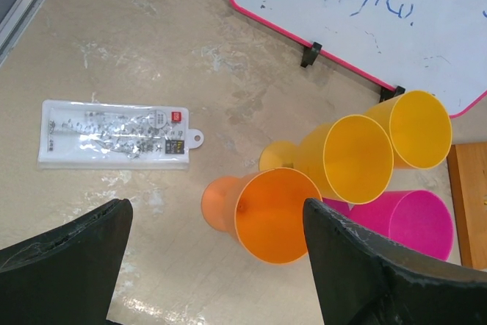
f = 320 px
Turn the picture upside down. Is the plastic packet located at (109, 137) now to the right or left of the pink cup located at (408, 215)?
right

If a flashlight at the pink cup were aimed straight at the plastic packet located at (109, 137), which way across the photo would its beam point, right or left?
left

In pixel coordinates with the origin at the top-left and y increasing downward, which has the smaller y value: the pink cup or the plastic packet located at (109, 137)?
the plastic packet

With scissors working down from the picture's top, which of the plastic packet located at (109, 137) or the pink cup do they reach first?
the plastic packet

